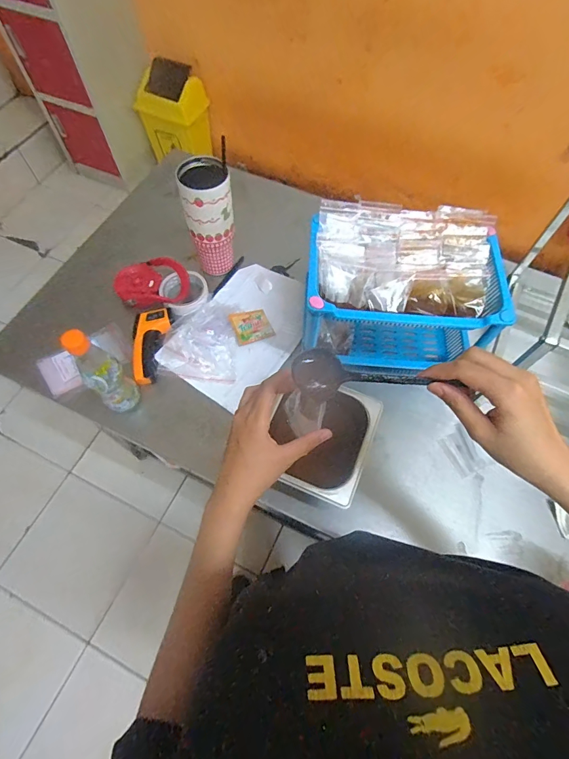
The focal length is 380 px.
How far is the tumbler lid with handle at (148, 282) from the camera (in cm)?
79.4
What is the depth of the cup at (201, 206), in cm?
73.9
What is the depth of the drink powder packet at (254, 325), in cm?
77.0
